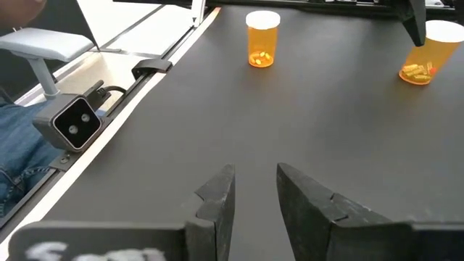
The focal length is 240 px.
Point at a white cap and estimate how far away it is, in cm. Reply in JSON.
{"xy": [263, 20], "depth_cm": 31.5}
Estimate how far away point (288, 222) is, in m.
0.089
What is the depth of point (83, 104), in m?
0.243
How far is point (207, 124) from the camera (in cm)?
27.4
